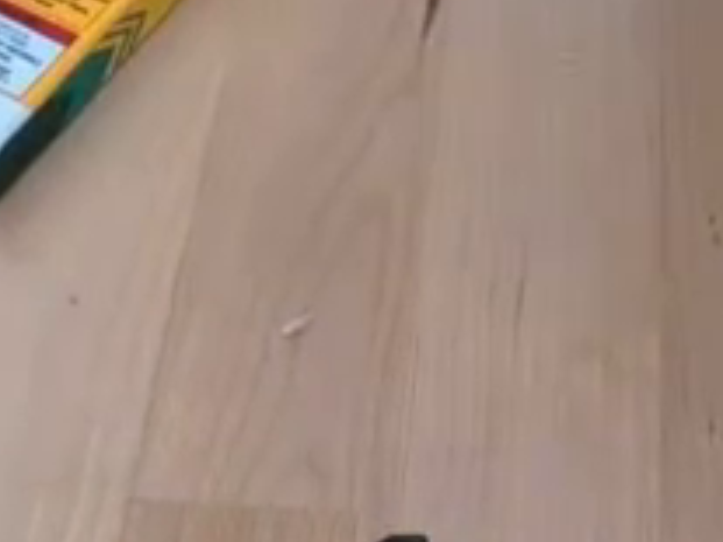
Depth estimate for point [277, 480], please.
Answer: Around 0.203 m
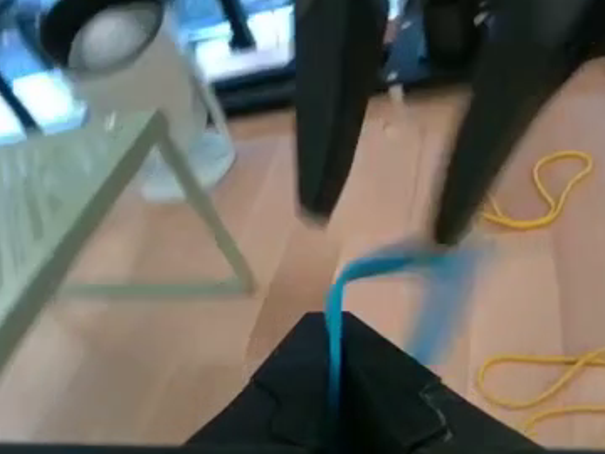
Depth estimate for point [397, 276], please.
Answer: Around 0.365 m
